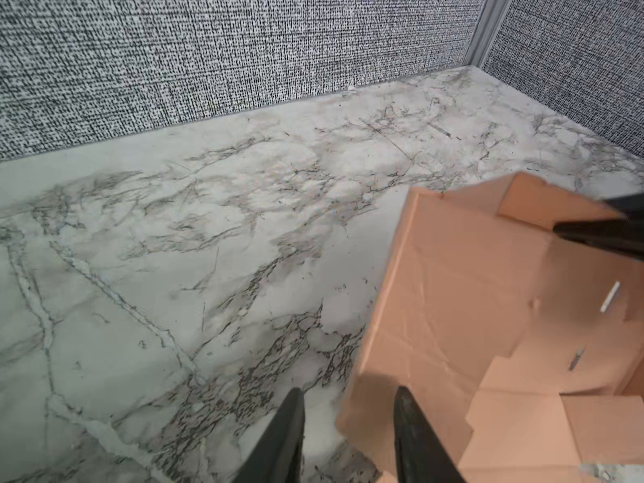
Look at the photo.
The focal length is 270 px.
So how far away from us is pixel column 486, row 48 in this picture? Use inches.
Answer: Around 23.6 in
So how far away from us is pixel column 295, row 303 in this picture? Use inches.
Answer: Around 8.5 in
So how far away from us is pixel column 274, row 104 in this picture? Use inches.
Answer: Around 15.7 in
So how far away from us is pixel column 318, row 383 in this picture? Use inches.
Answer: Around 7.1 in
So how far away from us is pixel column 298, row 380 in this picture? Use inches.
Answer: Around 7.2 in
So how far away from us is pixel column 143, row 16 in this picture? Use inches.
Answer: Around 12.2 in
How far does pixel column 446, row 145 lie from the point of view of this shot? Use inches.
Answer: Around 14.7 in
